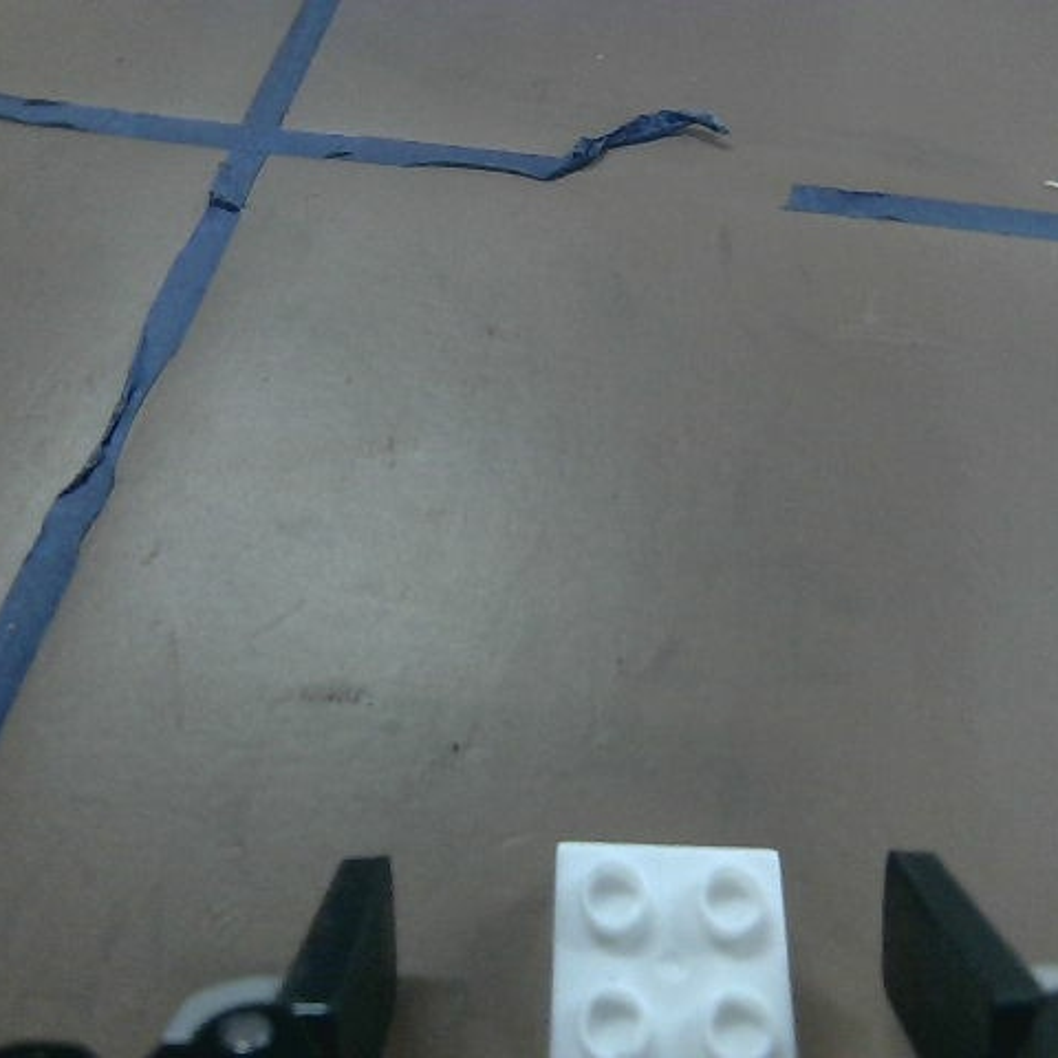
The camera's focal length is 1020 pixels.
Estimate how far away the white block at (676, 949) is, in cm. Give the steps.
Real span ≈ 3.1 cm
Edges: (554, 949), (785, 949)
Span in pixels = 785 - 554 = 231 px
Depth = focal length × real span / span in pixels = 1020 × 3.1 / 231 = 13.7 cm
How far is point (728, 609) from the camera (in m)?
0.189
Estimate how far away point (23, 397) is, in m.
0.212
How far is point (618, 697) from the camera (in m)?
0.178
